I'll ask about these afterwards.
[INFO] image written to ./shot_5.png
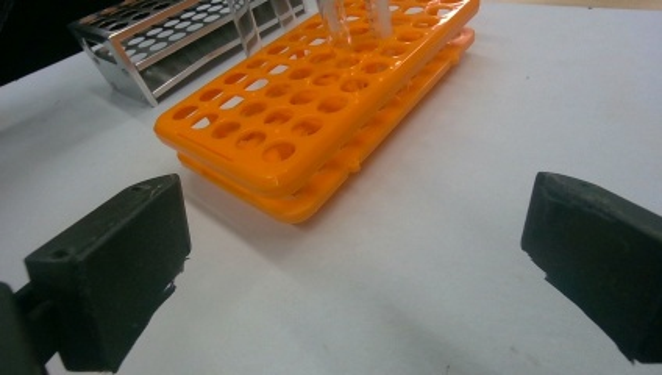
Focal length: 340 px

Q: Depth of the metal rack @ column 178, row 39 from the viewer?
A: 338 millimetres
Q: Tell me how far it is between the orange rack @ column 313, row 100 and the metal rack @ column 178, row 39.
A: 220 millimetres
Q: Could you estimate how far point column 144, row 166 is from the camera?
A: 275 millimetres
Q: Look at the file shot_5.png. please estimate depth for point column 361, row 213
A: 200 millimetres
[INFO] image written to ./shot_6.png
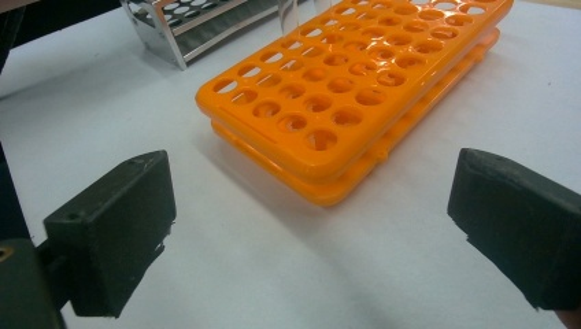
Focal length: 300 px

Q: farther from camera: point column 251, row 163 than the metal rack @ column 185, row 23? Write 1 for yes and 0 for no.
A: 0
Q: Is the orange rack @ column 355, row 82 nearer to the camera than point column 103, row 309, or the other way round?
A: point column 103, row 309
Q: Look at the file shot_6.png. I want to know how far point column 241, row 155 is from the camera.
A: 232 millimetres
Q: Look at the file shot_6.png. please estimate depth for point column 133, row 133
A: 270 millimetres
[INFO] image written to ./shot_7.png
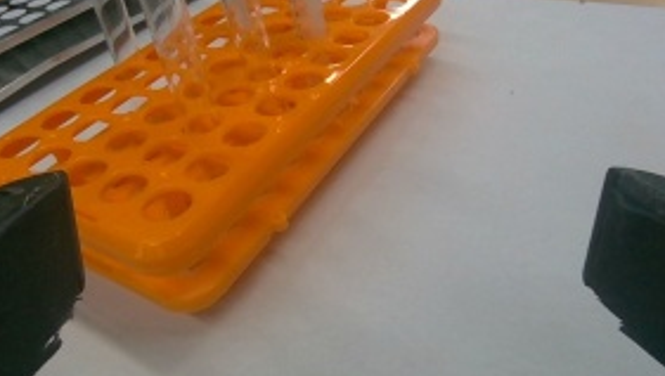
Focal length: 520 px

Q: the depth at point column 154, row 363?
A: 181 millimetres
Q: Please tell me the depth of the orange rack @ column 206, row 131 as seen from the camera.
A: 217 millimetres
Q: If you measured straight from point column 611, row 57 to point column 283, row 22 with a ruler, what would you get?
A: 195 millimetres
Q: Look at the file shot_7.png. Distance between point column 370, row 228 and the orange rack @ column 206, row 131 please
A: 82 millimetres
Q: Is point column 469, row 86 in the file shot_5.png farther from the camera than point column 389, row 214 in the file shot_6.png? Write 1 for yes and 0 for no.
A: 1
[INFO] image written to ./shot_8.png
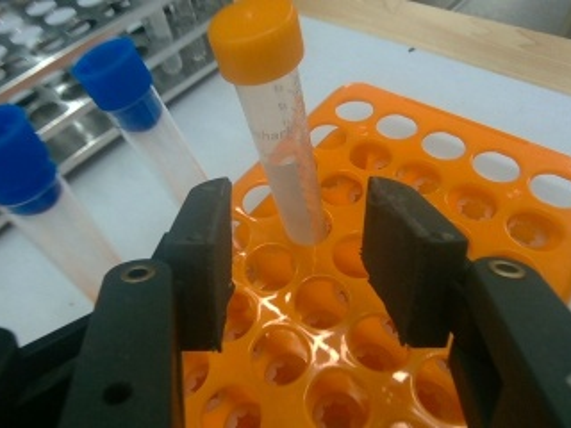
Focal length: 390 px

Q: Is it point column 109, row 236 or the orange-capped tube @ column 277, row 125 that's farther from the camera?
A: point column 109, row 236
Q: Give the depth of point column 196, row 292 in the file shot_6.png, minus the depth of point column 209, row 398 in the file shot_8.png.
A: 48 millimetres
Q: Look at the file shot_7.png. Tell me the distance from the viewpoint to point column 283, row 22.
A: 285 millimetres
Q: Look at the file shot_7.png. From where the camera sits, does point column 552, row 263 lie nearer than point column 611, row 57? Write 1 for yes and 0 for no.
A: 1
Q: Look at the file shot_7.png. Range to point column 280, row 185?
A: 210 millimetres
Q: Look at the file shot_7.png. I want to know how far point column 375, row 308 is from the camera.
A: 193 millimetres
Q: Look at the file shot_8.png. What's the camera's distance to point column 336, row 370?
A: 119 millimetres
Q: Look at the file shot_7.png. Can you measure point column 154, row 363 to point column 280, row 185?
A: 82 millimetres
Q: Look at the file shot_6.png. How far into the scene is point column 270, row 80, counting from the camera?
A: 212 millimetres
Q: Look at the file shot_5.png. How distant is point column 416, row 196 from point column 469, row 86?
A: 123 millimetres
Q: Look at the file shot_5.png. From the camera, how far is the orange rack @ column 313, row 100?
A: 200 millimetres
